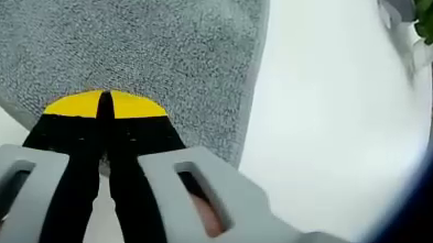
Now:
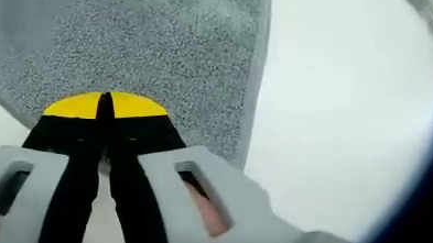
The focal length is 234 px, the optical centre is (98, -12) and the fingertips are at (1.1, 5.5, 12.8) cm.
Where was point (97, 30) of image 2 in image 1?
[98, 16]
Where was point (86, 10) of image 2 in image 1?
out of view
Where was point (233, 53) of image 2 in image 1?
[232, 55]
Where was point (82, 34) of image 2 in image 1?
[81, 19]
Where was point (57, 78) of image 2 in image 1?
[52, 66]
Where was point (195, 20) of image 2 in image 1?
[199, 17]
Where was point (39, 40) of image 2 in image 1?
[34, 20]
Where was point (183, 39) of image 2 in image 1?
[187, 35]
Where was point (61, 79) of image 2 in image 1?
[56, 68]
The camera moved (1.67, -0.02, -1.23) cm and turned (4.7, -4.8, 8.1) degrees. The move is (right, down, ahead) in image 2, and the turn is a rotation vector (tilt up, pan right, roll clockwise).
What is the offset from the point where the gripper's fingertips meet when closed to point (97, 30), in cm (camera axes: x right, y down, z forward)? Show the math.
Match in image 1: (98, 16)
Lens distortion: small
With the camera's turn undone = (98, 16) rotated by (-4.7, 4.8, -8.1) degrees = (123, 34)
Disparity in x = 123 - 97 = 26 px
Pixels from centre = 123 - 98 = 25 px
Depth = (focal length * move right - pixels from centre * move ahead) / disparity = (234 * 1.67 - 25 * (-1.23)) / 26 = (390.78 - (-30.75)) / 26 = 421.53 / 26 = 16.2 cm
Right of the camera = (x - centre x) * depth / focal length = (97 - 98) * 16.2 / 234 = -0.1 cm
Down from the camera = (y - centre y) * depth / focal length = (30 - (-12)) * 16.2 / 234 = 2.9 cm
From the fingertips = (right, down, depth) - fingertips = (-0.1, 2.9, 16.2) - (1.1, 5.5, 12.8) = (-1.2, -2.6, 3.4) cm
Between the fingers? no
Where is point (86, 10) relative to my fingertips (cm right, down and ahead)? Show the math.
Match in image 1: out of view, so can't triangulate
Depth by eye: about 17.3 cm
Right of the camera = (x - centre x) * depth / focal length = (86 - 98) * 17.3 / 234 = -0.9 cm
Down from the camera = (y - centre y) * depth / focal length = (10 - (-12)) * 17.3 / 234 = 1.6 cm
From the fingertips = (right, down, depth) - fingertips = (-0.9, 1.6, 17.3) - (1.1, 5.5, 12.8) = (-2.0, -3.9, 4.5) cm
Between the fingers? no
